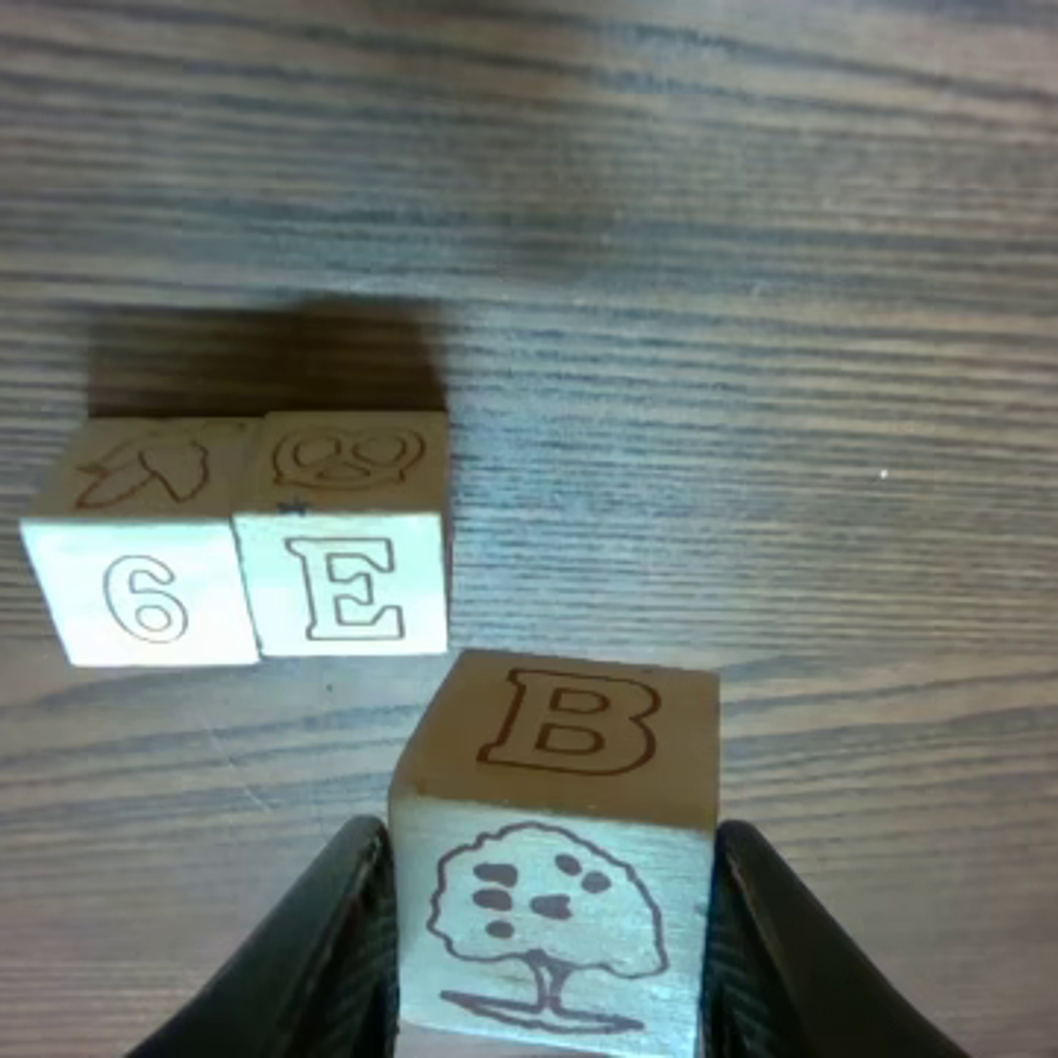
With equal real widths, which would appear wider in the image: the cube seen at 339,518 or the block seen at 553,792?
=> the block
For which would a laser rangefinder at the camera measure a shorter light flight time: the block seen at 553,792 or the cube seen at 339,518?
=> the block
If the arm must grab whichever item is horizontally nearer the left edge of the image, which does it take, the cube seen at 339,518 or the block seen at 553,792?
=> the cube
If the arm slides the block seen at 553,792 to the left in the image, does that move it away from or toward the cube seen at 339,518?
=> toward
